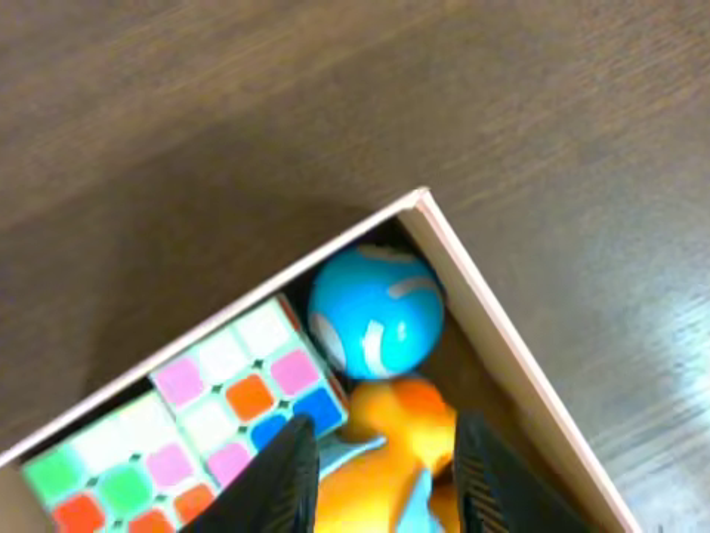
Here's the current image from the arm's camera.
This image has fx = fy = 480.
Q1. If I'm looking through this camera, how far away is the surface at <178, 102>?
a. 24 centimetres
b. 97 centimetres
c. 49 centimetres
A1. a

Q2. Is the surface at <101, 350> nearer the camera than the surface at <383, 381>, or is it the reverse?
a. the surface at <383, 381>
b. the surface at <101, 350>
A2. a

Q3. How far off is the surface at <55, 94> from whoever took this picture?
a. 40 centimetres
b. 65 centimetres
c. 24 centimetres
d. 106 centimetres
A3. c

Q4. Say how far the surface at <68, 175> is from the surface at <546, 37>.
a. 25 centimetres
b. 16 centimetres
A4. a

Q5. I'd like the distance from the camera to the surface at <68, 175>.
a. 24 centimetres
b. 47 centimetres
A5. a

